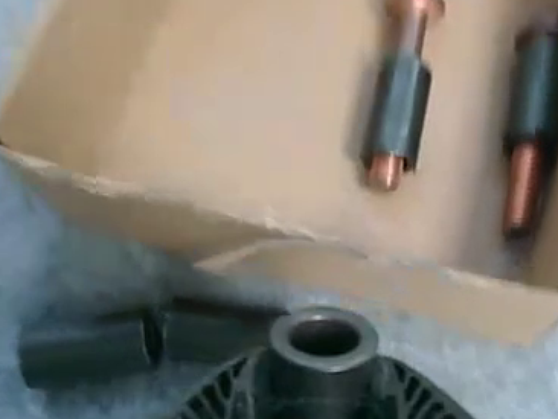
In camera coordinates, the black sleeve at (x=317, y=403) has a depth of 11 centimeters.
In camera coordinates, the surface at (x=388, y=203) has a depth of 22 centimeters.
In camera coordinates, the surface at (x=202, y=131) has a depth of 24 centimeters.
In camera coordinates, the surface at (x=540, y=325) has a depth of 18 centimeters.
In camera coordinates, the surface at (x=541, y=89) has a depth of 21 centimeters.
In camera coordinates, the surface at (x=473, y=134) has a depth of 23 centimeters.
